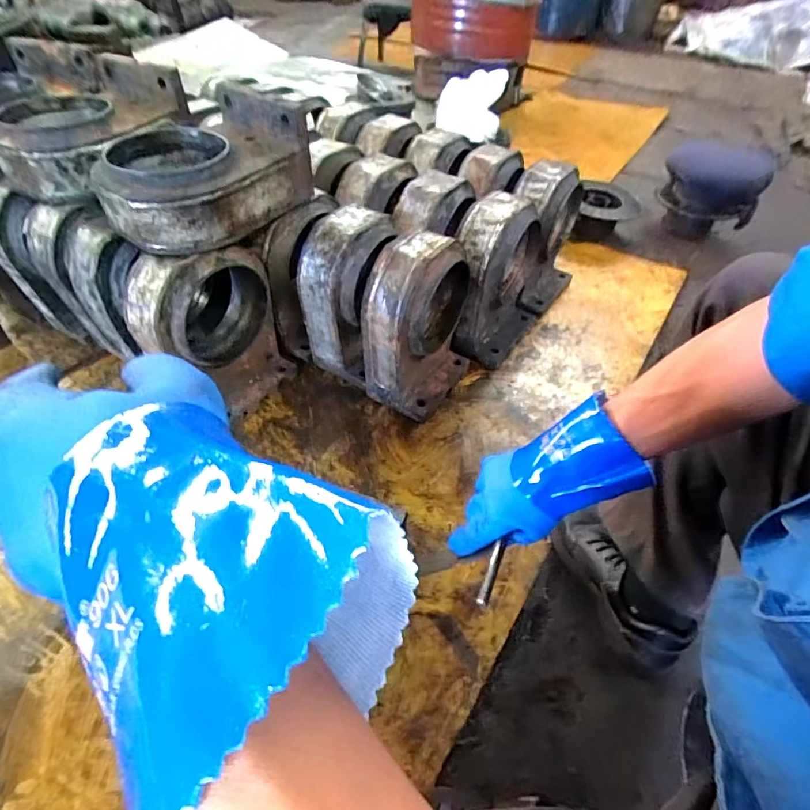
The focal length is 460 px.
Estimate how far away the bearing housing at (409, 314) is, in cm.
86.7
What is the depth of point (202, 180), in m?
0.674
